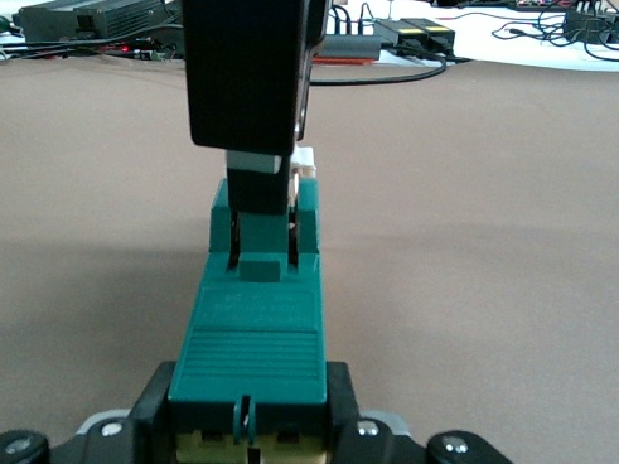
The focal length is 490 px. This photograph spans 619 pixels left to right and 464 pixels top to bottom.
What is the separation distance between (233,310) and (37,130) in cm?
31.9

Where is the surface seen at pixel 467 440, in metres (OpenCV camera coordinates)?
(0.035, 0.047, 0.111)

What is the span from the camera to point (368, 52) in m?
0.613

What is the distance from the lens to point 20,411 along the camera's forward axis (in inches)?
6.22

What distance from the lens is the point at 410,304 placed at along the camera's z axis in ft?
0.686

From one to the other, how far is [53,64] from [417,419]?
23.74 inches

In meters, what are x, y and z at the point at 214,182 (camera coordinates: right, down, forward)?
(-0.060, -0.031, 0.307)

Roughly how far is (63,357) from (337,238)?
0.448ft

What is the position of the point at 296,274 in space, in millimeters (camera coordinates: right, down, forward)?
(-5, 15, 174)

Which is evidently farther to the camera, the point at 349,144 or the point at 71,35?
the point at 71,35

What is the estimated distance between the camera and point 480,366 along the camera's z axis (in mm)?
180

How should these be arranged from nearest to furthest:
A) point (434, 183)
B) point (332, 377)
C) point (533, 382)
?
1. point (332, 377)
2. point (533, 382)
3. point (434, 183)

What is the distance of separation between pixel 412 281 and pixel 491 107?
287 mm

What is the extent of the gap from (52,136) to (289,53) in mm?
318

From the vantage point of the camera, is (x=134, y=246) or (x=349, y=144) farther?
(x=349, y=144)

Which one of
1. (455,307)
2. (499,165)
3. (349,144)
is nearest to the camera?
(455,307)

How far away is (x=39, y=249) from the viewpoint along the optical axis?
0.240 m

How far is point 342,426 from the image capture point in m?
0.122

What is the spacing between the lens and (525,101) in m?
0.467

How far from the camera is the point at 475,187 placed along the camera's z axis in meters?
0.307

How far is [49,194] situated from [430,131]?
28.0 centimetres

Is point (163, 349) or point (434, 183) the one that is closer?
point (163, 349)

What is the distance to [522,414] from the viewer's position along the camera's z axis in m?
0.162
